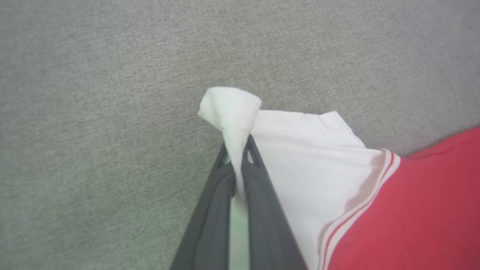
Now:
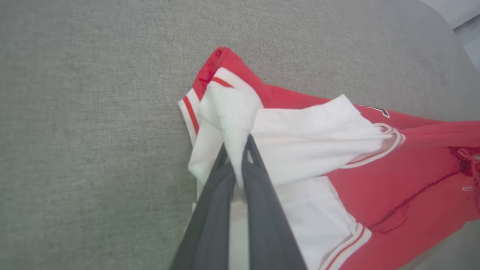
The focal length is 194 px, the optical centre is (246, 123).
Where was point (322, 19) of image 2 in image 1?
[369, 129]
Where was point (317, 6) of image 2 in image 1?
[360, 103]
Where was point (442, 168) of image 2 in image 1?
out of view
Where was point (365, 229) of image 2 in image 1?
out of view
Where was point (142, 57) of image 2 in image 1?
out of view
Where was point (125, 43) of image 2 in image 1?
out of view
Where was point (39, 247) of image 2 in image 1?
out of view
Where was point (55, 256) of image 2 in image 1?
out of view
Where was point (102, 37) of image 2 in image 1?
out of view
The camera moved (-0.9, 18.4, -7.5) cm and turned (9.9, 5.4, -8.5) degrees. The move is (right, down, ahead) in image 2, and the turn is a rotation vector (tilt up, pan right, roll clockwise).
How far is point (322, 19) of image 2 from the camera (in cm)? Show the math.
Match in image 1: (369, 129)
Lens distortion: small
Without the rotation = (369, 129) rotated by (-9.9, -5.4, 8.5) degrees = (343, 178)
Shift in y = 178 − 19 = 159 px
Pixels from centre = 178 − 123 = 55 px
Depth = (focal length × move down − pixels from centre × move ahead) ÷ shift = (194 × 18.4 − 55 × (-7.5)) ÷ 159 = (3569.6 − (-412.5)) ÷ 159 = 3982.1 ÷ 159 = 25.0 cm
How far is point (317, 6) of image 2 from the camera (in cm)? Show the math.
Match in image 1: (360, 103)
Lens distortion: small
Without the rotation = (360, 103) rotated by (-9.9, -5.4, 8.5) degrees = (336, 152)
Shift in y = 152 − 6 = 146 px
Pixels from centre = 152 − 123 = 29 px
Depth = (focal length × move down − pixels from centre × move ahead) ÷ shift = (194 × 18.4 − 29 × (-7.5)) ÷ 146 = (3569.6 − (-217.5)) ÷ 146 = 3787.1 ÷ 146 = 25.9 cm
